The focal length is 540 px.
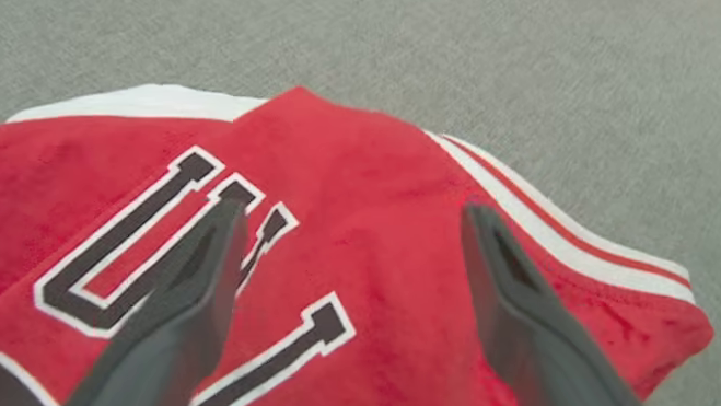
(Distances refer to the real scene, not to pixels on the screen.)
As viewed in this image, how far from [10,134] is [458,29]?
0.740 ft

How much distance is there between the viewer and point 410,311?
13.8cm

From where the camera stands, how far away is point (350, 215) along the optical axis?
0.496 ft

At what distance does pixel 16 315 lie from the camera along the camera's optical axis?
0.443 ft

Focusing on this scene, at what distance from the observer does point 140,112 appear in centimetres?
16.5

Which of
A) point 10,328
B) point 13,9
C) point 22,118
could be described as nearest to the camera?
point 10,328

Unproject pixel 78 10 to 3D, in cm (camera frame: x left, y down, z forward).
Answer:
(13.7, -9.4, 25.0)

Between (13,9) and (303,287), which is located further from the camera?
(13,9)

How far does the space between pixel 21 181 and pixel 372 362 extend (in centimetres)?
11.0

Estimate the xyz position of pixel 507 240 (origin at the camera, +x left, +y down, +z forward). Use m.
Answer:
(-0.025, 0.006, 0.093)

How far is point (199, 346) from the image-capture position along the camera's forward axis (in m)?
0.079

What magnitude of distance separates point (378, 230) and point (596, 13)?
268 mm

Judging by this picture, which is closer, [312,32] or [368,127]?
[368,127]

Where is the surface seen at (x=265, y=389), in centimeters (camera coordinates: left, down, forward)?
(2.2, 4.3, 12.4)

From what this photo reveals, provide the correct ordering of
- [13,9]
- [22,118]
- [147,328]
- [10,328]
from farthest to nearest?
1. [13,9]
2. [22,118]
3. [10,328]
4. [147,328]

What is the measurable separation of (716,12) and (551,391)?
41.7 cm

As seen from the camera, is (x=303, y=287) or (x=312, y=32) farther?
(x=312, y=32)

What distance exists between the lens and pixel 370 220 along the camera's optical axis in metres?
0.151

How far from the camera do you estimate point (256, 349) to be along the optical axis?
0.127m

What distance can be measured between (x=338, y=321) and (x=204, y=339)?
0.059 m

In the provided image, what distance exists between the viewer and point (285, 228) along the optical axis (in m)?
0.145

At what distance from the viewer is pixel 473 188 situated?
0.556ft
